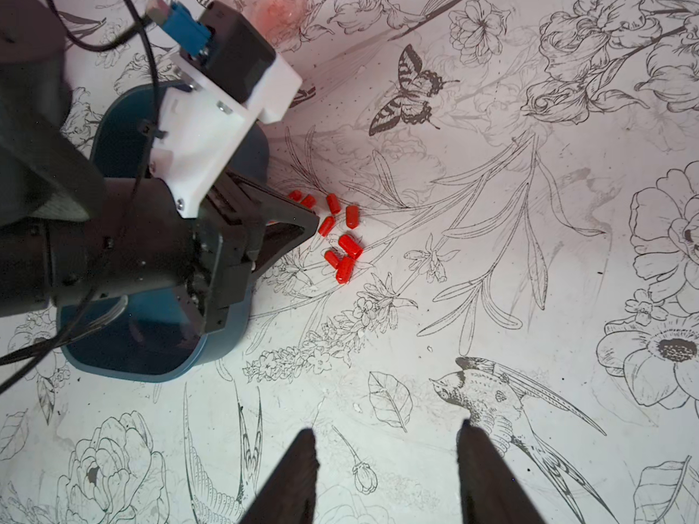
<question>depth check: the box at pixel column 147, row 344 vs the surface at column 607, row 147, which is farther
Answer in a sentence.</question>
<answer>The box at pixel column 147, row 344, it's more distant.</answer>
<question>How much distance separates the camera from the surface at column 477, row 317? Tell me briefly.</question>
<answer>0.286 m from the camera.</answer>
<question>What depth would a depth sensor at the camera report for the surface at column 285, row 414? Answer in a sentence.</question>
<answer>Its depth is about 0.336 m.</answer>
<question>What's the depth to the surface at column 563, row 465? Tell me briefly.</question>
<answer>0.251 m from the camera.</answer>
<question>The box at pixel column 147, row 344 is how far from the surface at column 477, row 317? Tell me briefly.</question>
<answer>Around 0.315 m, point to point.</answer>
